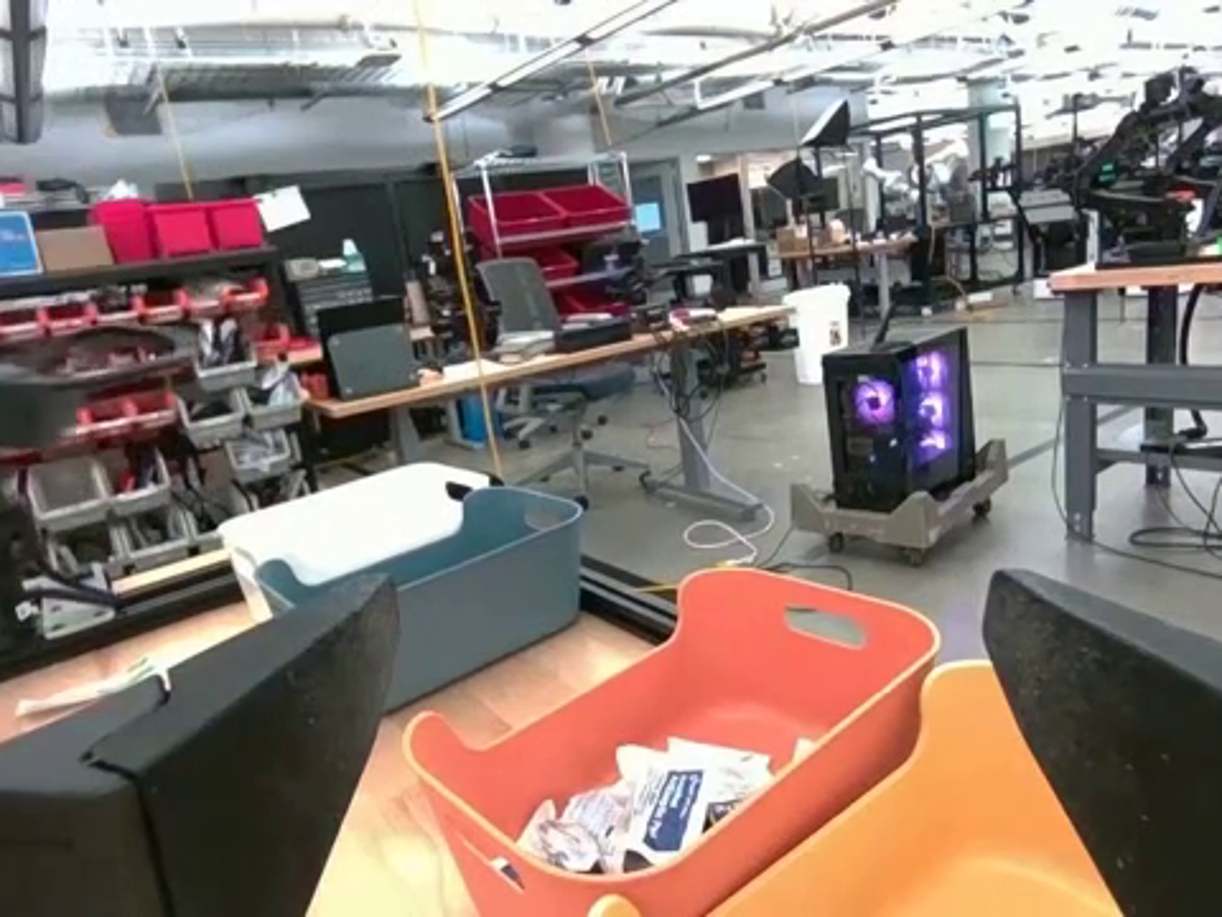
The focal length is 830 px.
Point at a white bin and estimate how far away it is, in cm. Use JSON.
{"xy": [365, 520], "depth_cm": 69.3}
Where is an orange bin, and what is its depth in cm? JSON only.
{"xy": [754, 686], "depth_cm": 43.6}
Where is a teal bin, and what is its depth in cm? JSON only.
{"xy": [490, 582], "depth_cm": 52.3}
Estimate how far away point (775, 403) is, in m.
4.422
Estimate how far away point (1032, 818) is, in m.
0.317
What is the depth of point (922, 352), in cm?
253.2
